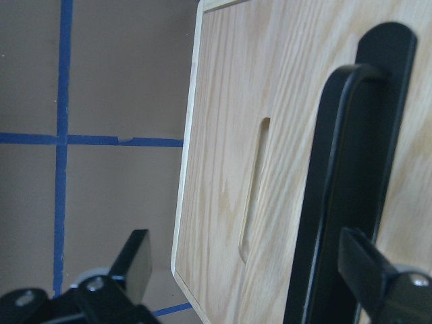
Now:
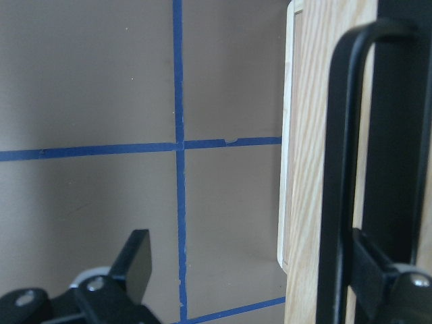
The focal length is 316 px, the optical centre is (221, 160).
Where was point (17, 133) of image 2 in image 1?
out of view
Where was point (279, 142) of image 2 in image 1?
[180, 145]
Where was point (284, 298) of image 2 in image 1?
[177, 306]
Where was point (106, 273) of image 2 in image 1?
on the gripper
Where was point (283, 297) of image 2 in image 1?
[175, 306]
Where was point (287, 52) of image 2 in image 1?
[194, 52]
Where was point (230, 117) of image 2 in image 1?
[126, 113]
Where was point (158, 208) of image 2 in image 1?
[30, 209]
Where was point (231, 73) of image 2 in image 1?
[129, 66]
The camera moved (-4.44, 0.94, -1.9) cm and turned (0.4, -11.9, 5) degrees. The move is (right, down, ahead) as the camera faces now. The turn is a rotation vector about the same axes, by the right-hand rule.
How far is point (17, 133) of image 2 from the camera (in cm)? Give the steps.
Same point in image 1: out of view, so can't triangulate
Depth ≈ 30.1 cm
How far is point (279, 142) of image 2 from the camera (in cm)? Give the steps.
Same point in image 1: (180, 145)
Lens distortion: small
Corrected for the turn = (180, 145) rotated by (-0.4, 11.9, -5) degrees = (245, 148)
Shift in x = 245 - 279 = -34 px
Pixels from centre = 245 - 221 = 24 px
Depth = (focal length × move right - pixels from centre × move ahead) / shift = (316 × (-4.44) - 24 × (-1.9)) / (-34) = (-1403.04 - (-45.6)) / (-34) = -1357.44 / (-34) = 39.9 cm
